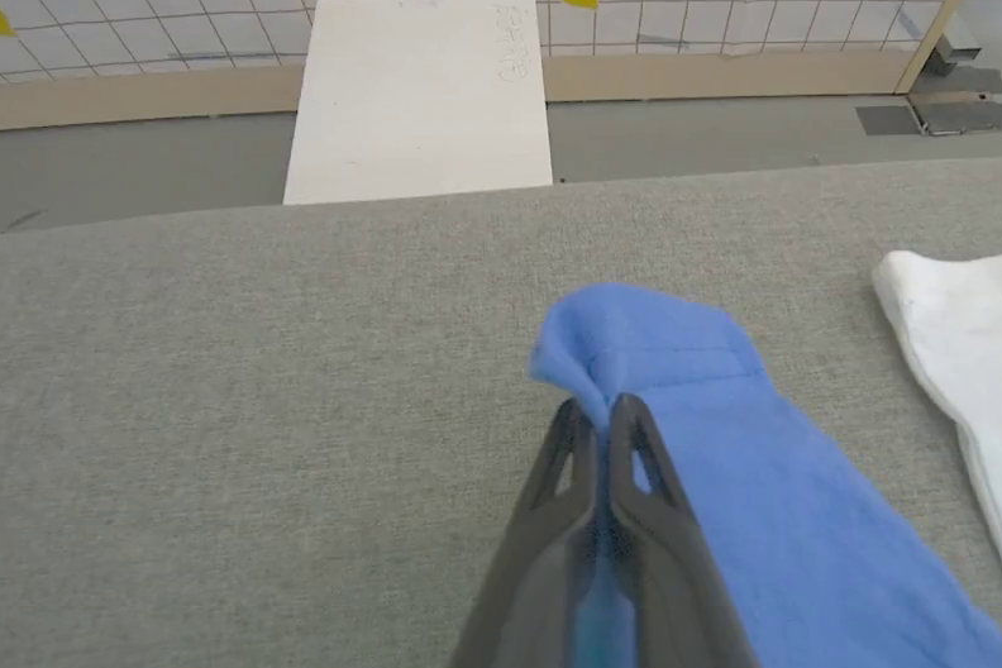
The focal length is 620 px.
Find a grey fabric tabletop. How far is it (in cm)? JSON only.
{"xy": [92, 468], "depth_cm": 17.7}
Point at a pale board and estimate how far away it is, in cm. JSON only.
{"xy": [419, 96], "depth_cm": 56.4}
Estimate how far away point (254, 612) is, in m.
0.159
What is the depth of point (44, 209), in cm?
68.2
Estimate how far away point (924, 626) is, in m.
0.154
